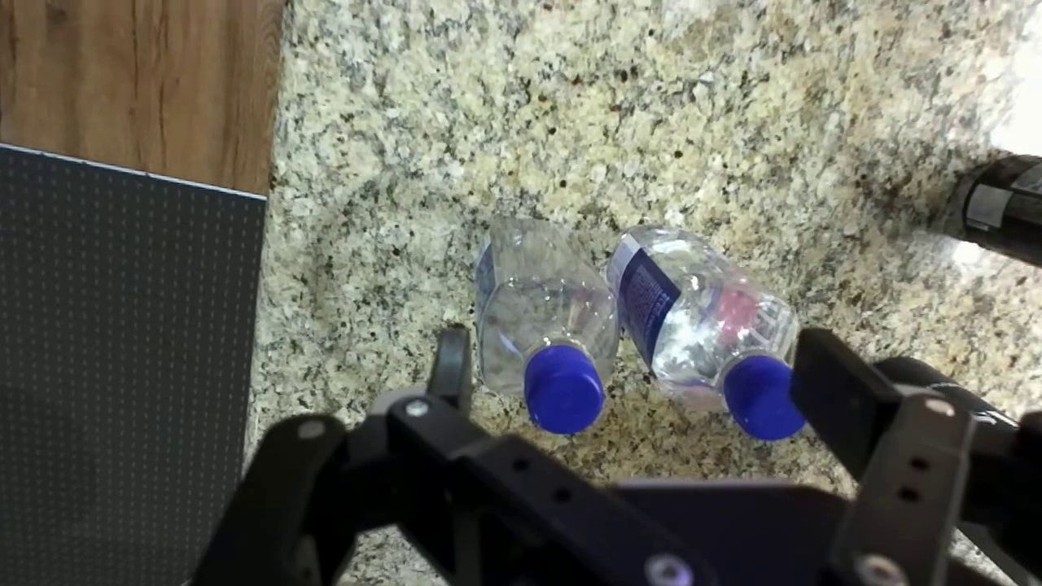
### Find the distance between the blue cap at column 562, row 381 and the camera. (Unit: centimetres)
22.5 cm

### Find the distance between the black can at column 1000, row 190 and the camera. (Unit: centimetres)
36.8 cm

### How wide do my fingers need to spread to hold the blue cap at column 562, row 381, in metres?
0.030 m

